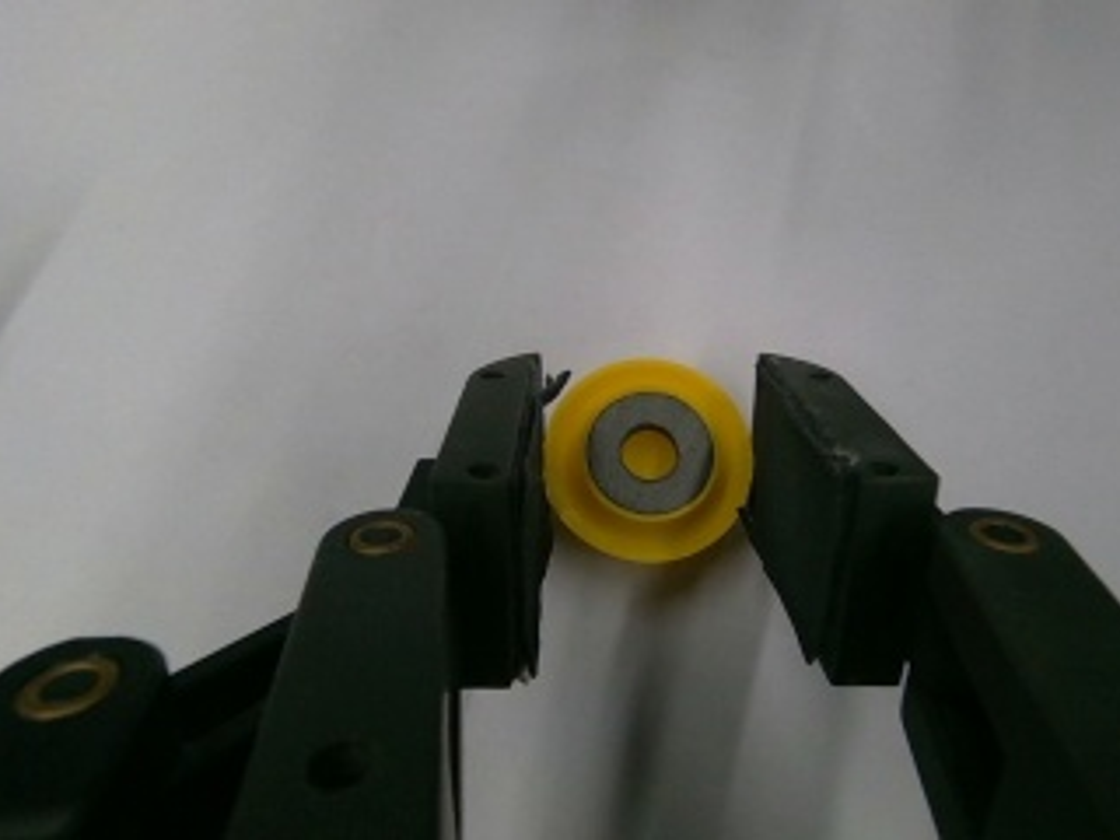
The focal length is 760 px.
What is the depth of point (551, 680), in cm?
10.4
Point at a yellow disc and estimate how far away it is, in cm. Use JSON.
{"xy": [645, 537], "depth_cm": 9.1}
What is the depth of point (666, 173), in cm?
13.6
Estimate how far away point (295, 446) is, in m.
0.117
